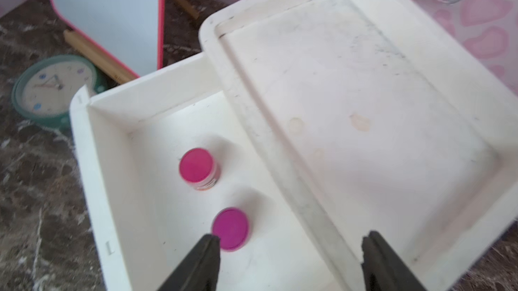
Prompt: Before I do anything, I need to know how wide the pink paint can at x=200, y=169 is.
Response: 40 millimeters

